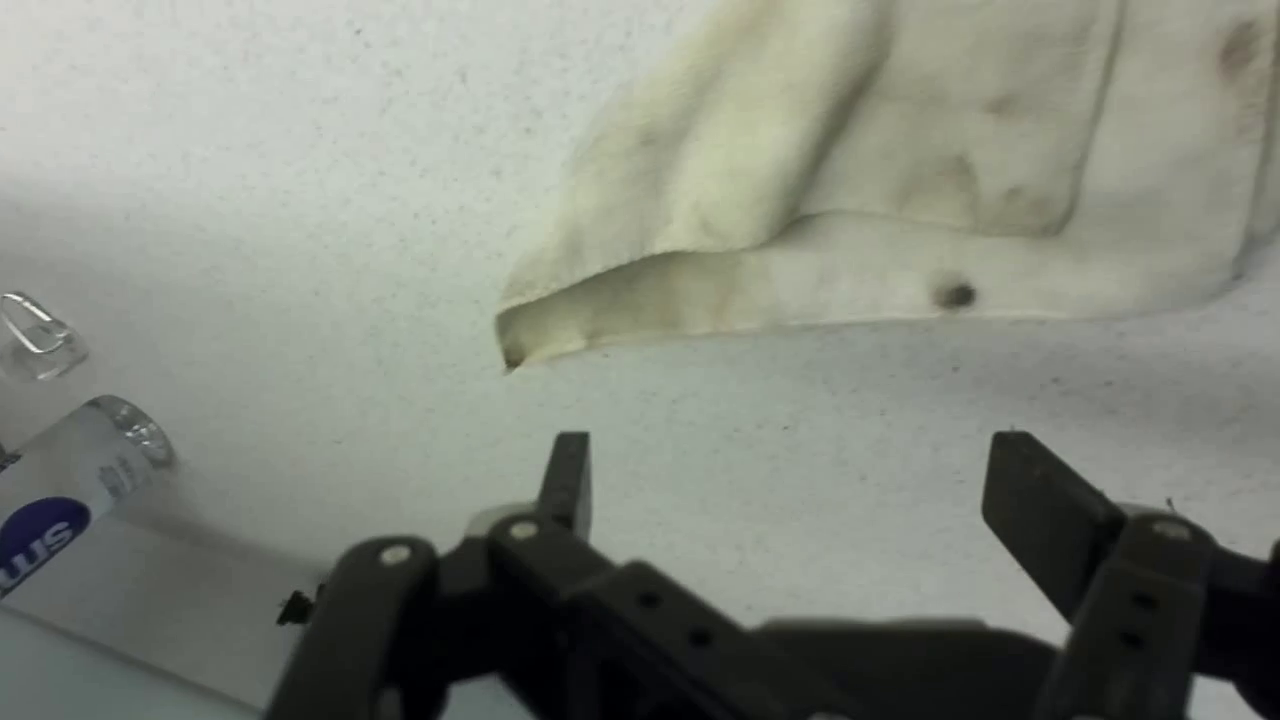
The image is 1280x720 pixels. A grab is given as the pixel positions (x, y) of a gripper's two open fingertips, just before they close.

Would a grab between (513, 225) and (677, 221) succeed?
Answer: No

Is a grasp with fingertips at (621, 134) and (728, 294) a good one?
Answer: No

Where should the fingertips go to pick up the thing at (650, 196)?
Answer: [[541, 191], [603, 285]]

